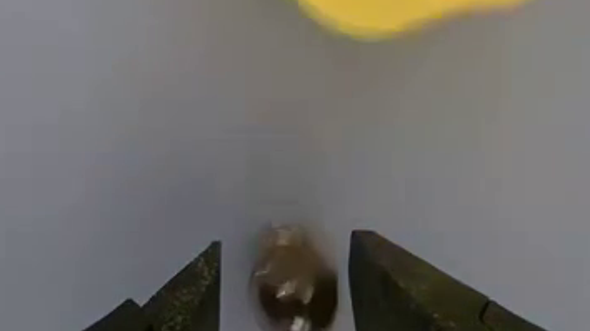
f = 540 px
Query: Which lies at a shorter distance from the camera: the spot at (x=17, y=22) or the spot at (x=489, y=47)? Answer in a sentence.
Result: Between the spot at (x=489, y=47) and the spot at (x=17, y=22), the nearer to the camera turns out to be the spot at (x=17, y=22).
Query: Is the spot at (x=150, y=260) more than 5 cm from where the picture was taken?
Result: Yep.
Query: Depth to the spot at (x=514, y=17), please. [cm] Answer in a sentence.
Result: From where the picture was taken, the spot at (x=514, y=17) is about 13.5 cm away.
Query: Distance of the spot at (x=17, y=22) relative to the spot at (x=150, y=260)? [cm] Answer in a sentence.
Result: From the spot at (x=150, y=260) to the spot at (x=17, y=22) it is 5.9 cm.
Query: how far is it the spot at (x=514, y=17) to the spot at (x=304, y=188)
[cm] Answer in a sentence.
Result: Measured in 3D, the distance from the spot at (x=514, y=17) to the spot at (x=304, y=188) is 6.5 cm.
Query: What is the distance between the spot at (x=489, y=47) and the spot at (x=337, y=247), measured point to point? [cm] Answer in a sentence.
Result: Going straight from the spot at (x=489, y=47) to the spot at (x=337, y=247) covers 5.9 cm.
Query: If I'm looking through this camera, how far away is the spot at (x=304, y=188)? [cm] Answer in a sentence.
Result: The distance between the camera and the spot at (x=304, y=188) comes out to 12.1 cm.
